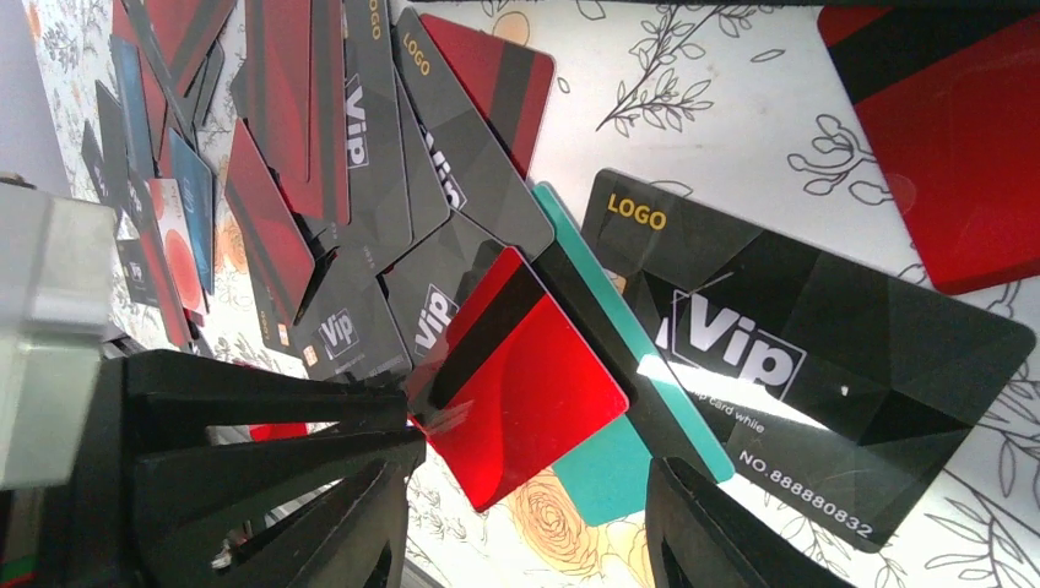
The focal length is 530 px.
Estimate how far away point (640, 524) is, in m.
0.14
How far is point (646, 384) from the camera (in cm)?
12.9
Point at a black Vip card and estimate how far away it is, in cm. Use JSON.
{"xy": [846, 386], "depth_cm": 10.1}
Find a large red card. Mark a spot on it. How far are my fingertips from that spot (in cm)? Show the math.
Where the fingertips would meet: pixel (532, 485), depth ≈ 9.5 cm
Large red card: pixel (514, 392), depth ≈ 15.8 cm
Ahead = object depth - fingertip depth = 15.8 - 9.5 = 6.3 cm
Right of the fingertips ≈ -0.4 cm
Down from the fingertips ≈ -0.6 cm
Straight-line distance = √(ahead² + right² + down²) = √(6.3² + (-0.4)² + (-0.6)²) = 6.3 cm
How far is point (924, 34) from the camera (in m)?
0.08
